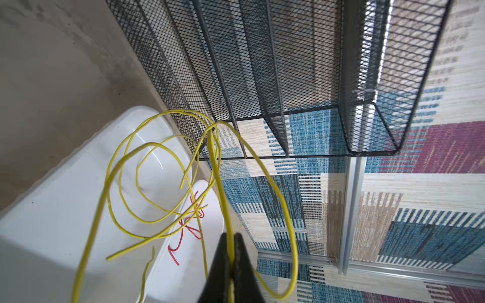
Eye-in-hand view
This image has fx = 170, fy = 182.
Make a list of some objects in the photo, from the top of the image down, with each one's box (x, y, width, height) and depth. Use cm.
white plastic tray: [0, 107, 189, 196]; 18.0 cm
white plastic tray: [144, 180, 80, 123]; 33.0 cm

